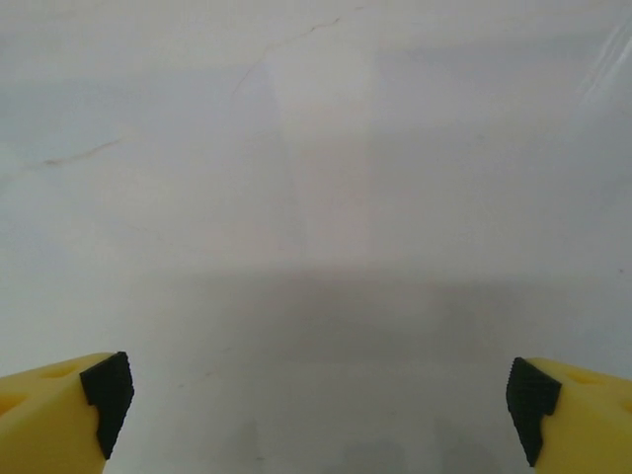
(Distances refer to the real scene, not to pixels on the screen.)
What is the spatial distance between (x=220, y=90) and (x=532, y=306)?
0.684ft

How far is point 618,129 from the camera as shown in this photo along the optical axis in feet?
0.641

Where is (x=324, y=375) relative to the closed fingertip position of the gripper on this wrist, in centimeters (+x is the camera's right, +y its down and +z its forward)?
(0.3, 1.9, 5.2)

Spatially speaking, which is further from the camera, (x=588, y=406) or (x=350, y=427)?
(x=350, y=427)

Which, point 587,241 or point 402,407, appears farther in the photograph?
point 587,241

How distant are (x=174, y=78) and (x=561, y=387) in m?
0.264

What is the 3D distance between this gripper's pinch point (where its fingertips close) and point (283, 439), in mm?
58

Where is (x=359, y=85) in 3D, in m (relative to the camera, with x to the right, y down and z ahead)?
(0.027, -0.091, 0.232)

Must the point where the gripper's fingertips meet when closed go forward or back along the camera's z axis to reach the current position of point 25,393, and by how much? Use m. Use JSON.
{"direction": "back", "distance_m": 0.024}

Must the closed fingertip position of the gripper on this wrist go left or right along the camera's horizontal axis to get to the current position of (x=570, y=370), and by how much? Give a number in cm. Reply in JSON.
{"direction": "right", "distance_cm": 5.3}

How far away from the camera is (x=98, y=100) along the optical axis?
25.0 cm

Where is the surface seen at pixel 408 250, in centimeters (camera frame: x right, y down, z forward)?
(4.1, 0.6, 17.1)

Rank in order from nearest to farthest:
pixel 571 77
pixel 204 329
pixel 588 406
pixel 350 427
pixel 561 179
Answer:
pixel 588 406 < pixel 350 427 < pixel 204 329 < pixel 561 179 < pixel 571 77

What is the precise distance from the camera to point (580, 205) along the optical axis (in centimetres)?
17.4

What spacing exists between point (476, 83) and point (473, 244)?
0.110 m

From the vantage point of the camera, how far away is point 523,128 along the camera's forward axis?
202 millimetres

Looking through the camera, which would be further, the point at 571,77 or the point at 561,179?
the point at 571,77

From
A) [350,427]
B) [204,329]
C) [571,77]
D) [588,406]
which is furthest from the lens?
[571,77]

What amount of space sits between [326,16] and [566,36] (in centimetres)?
15.6

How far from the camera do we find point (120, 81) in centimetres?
25.8

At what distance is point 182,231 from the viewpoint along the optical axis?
7.38 inches

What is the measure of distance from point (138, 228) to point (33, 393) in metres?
0.131

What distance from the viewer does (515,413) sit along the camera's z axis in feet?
0.300

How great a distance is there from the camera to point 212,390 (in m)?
0.147

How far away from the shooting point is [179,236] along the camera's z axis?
18.6 cm

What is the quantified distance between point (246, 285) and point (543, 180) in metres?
0.148

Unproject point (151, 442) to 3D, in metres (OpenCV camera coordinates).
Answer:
(-0.059, 0.075, 0.139)
